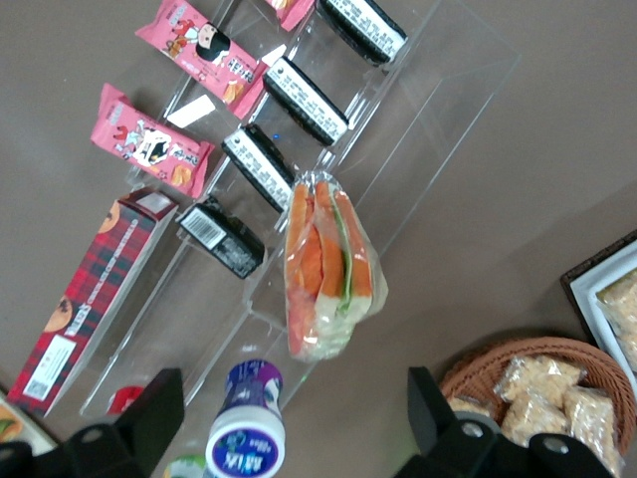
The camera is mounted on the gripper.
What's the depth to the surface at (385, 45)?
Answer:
The depth is 0.288 meters.
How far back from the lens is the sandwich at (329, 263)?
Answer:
Depth: 0.227 meters.
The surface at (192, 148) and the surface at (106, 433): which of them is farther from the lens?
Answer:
The surface at (192, 148) is the more distant one.
